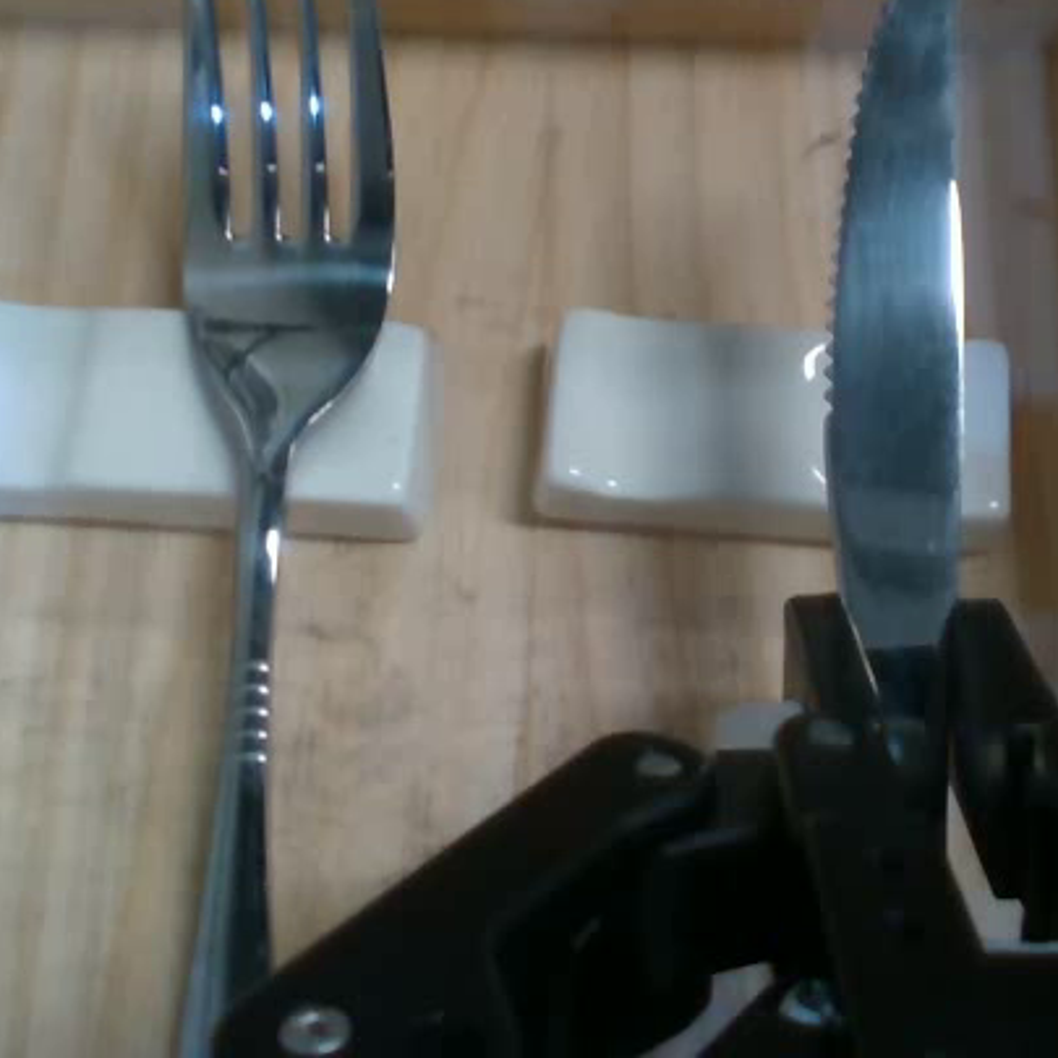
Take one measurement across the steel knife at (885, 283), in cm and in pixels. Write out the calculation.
True size ≈ 1.4 cm
Endpoints: (838, 282), (963, 286)
Apparent size = √((963 − 838)² + (286 − 282)²) = 125 px
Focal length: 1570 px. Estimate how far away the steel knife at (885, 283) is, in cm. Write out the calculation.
Depth = focal length × true size / apparent size = 1570 × 1.4 / 125 = 17.6 cm
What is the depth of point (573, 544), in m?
0.259
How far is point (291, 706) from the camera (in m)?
0.247
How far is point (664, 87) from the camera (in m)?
0.292
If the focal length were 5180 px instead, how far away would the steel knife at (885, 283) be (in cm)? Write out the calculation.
Depth = focal length × true size / apparent size = 5180 × 1.4 / 125 = 58.0 cm
